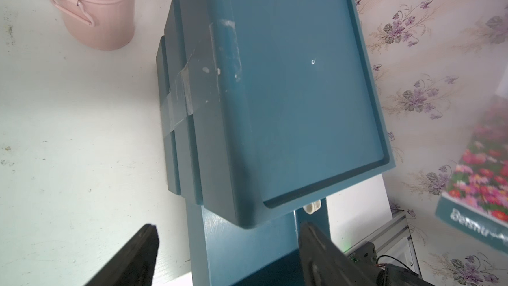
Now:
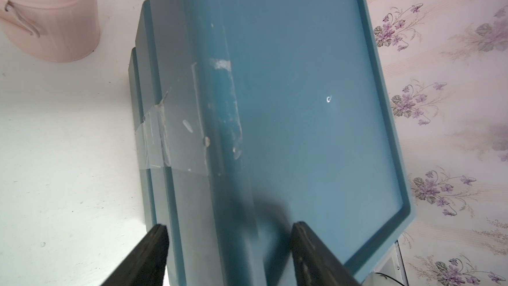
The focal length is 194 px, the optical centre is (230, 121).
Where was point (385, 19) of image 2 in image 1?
[394, 17]
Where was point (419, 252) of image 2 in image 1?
[434, 250]
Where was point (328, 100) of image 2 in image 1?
[313, 62]
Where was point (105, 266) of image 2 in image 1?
[135, 215]
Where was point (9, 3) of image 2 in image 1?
[79, 0]
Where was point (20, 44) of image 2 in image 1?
[77, 34]
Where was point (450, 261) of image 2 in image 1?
[466, 259]
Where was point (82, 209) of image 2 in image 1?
[118, 167]
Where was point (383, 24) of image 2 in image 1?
[393, 21]
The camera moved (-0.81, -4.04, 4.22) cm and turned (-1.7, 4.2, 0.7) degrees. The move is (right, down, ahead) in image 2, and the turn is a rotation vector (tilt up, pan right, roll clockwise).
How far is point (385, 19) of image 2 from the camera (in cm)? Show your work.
In image 1: (394, 17)
Lens distortion: small, but non-square pixels can throw off triangulation
Depth by eye ≈ 61.4 cm
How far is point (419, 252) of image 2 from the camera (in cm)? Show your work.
In image 1: (434, 250)
Lens distortion: small, but non-square pixels can throw off triangulation
Depth by eye ≈ 58.7 cm
